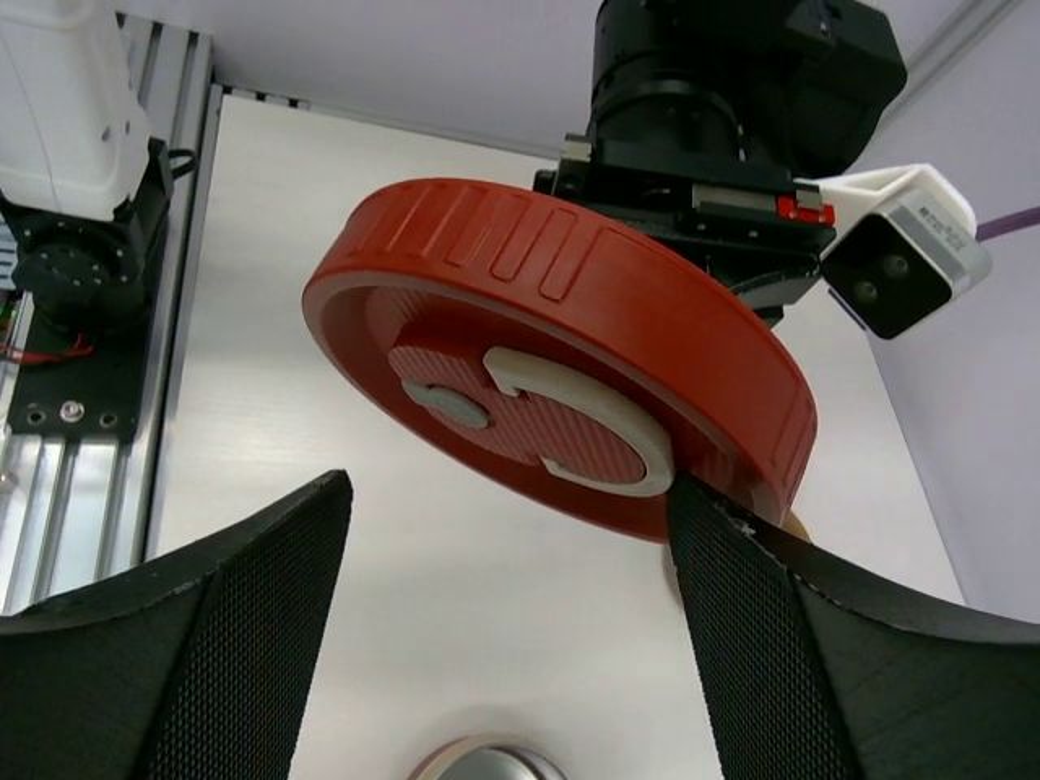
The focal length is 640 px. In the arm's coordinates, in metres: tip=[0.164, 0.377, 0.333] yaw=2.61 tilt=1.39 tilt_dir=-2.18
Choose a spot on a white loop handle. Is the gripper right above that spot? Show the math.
White loop handle: at (517, 372)
Spot straight below the gripper: (330, 646)
Gap right in the picture ≈ -0.009 m (measured parallel to the ground, though from here the point appears right of the landing spot)
Gap up in the picture ≈ 0.011 m
Picture right, in the arm's axes = (cos(yaw), sin(yaw)) = (cos(2.61), sin(2.61)) = (-0.862, 0.507)
Picture up, in the arm's axes = (-sin(yaw), cos(yaw)) = (-0.507, -0.862)
Move = gap right · picture right + gap up · picture up = -0.009 · (-0.862, 0.507) + 0.011 · (-0.507, -0.862) = (0.002, -0.014) m
Target = tip + move = (0.164, 0.377) + (0.002, -0.014) = (0.166, 0.363) m
Distance to move = √(0.002² + (-0.014)²) = 0.014 m
Lined up (within 0.02 m)? 0.014 < 0.02, so yes
